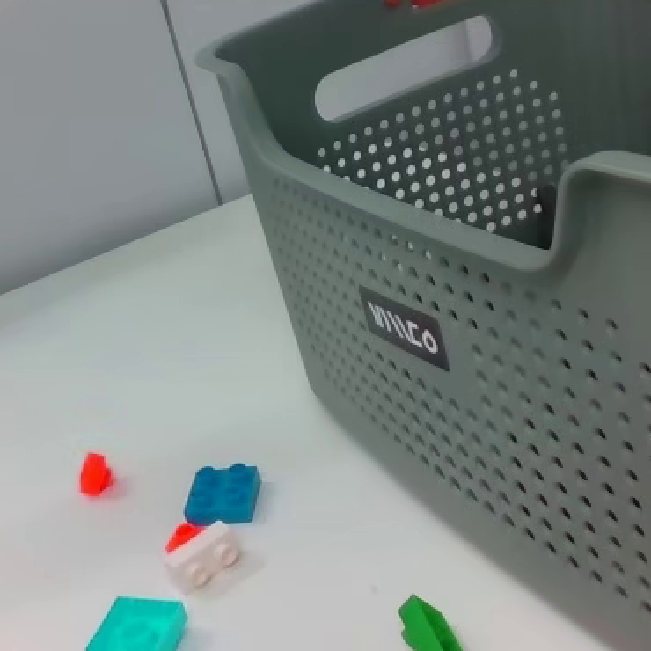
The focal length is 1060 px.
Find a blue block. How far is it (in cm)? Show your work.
Position in the image: (224, 493)
Opposite edges: (189, 495), (257, 495)
Span in the image = 257 - 189 = 68 px
Actual span ≈ 3.3 cm
Depth = focal length × actual span / span in the image = 1060 × 3.3 / 68 = 51.4 cm
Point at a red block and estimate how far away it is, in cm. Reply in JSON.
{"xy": [95, 472], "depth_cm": 54.5}
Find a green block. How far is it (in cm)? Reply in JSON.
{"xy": [426, 634], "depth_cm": 38.8}
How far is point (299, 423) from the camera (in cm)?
55.5
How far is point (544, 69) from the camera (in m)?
0.601
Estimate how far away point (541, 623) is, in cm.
39.2
